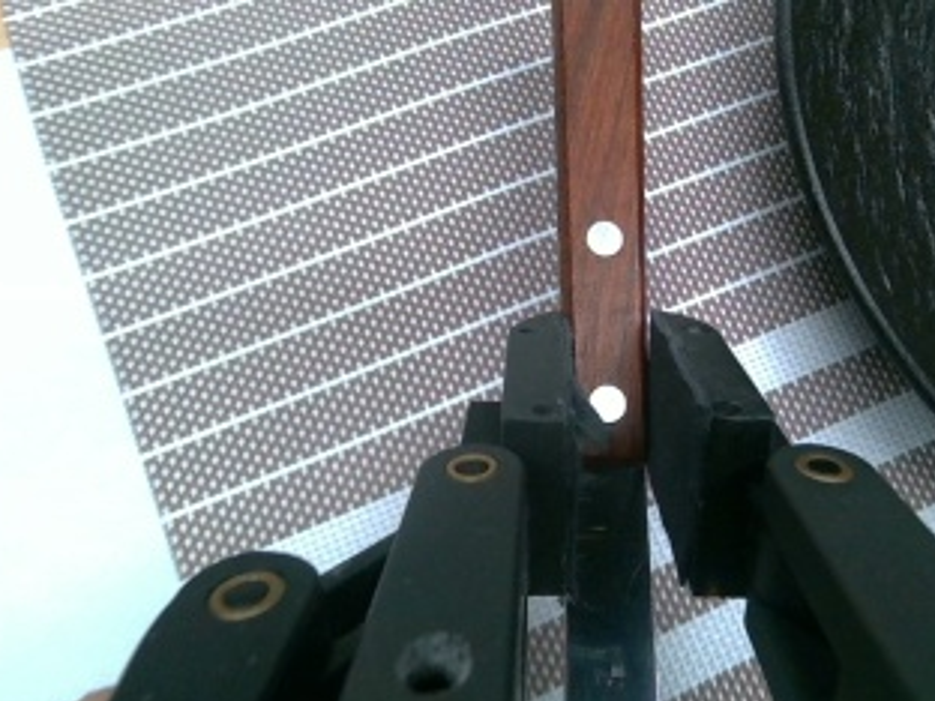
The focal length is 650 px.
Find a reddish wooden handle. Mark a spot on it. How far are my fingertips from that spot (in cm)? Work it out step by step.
Where the fingertips would meet: at (599, 371), depth ≈ 11.2 cm
Reddish wooden handle: at (609, 199), depth ≈ 10.1 cm
Ahead = object depth − fingertip depth = 10.1 − 11.2 = -1.1 cm
Right of the fingertips ≈ 0.1 cm
Down from the fingertips ≈ -2.7 cm
Total distance = √(ahead² + right² + down²) = √((-1.1)² + 0.1² + (-2.7)²) = 2.9 cm
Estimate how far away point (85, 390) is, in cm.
12.6
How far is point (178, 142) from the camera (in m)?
0.137
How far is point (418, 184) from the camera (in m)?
0.138
